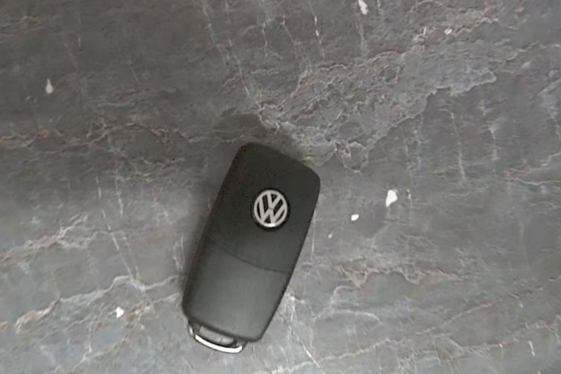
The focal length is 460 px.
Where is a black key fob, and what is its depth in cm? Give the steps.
Position in the image: (262, 209)
Edges: (211, 347), (284, 154)
Span in pixels = √((284 - 211)² + (347 - 154)²) = 206 px
True span ≈ 7.3 cm
Distance = focal length × true span / span in pixels = 460 × 7.3 / 206 = 16.3 cm
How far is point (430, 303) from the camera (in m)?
0.19
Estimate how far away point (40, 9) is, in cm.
15.8
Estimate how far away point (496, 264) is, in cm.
18.9
